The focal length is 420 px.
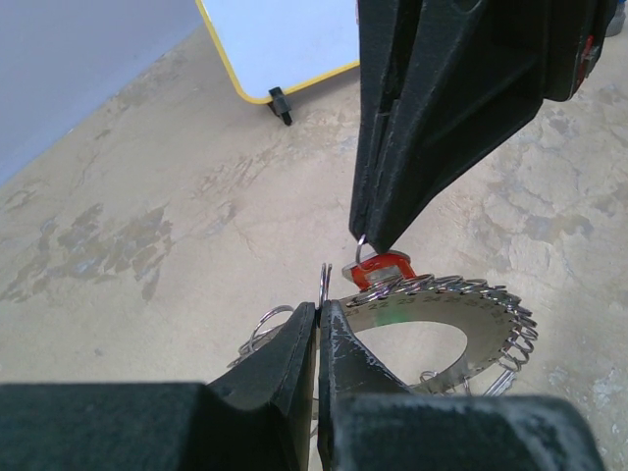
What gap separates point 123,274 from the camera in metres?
0.40

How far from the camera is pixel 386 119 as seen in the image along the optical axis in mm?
123

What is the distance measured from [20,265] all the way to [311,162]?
313 mm

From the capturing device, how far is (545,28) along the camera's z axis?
118mm

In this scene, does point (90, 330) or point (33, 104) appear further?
point (33, 104)

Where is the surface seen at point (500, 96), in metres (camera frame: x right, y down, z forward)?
(0.066, -0.049, 0.144)

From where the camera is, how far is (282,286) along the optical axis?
340 mm

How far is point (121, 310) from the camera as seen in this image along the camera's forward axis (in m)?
0.37

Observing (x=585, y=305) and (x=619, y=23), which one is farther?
(x=619, y=23)

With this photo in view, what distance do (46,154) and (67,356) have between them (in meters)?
0.35

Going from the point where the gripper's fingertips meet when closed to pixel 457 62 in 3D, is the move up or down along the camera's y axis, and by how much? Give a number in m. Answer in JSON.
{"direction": "up", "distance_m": 0.071}

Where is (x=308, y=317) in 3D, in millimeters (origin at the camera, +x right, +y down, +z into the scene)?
(-1, 24, 122)

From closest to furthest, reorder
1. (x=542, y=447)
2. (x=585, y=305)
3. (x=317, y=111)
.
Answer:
(x=542, y=447), (x=585, y=305), (x=317, y=111)

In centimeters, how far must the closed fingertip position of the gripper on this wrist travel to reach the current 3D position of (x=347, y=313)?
1.7

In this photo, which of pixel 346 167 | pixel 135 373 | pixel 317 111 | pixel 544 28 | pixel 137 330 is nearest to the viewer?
pixel 544 28

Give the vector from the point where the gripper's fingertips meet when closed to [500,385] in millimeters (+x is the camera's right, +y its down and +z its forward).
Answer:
(109, 63, 95)

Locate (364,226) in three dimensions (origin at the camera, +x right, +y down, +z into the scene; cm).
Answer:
(1.7, -0.3, 13.9)

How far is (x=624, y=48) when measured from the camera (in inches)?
16.45

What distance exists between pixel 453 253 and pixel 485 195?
0.07 m

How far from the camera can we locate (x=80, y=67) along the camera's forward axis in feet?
2.10

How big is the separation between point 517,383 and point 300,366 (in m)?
0.21

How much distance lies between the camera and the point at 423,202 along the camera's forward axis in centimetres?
14.3

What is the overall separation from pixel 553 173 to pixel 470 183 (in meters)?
0.07

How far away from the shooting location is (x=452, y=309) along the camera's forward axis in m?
0.17

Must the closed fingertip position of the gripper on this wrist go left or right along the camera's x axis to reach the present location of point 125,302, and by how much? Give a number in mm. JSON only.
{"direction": "left", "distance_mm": 165}

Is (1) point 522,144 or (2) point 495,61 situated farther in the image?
(1) point 522,144

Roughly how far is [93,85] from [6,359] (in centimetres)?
45.1
